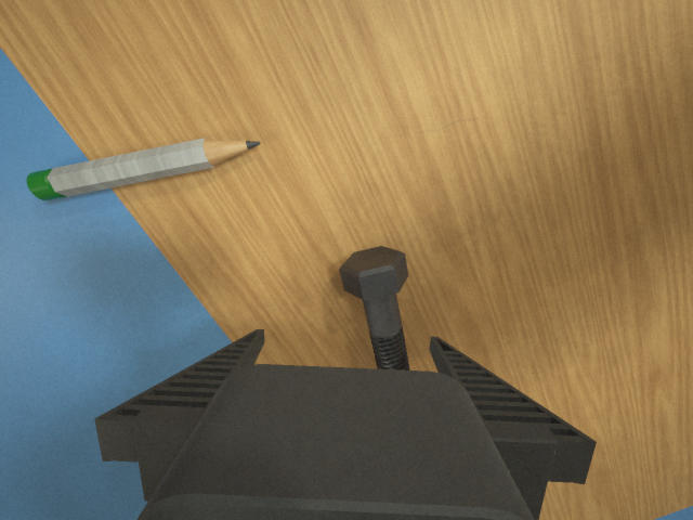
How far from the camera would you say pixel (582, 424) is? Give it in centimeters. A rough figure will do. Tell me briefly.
I'd estimate 20 centimeters.
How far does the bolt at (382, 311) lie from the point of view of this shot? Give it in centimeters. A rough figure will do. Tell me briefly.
The depth is 14 centimeters.
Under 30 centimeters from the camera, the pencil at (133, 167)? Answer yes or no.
yes
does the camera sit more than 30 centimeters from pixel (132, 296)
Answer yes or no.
no
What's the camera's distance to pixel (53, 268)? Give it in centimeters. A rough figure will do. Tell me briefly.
14 centimeters.
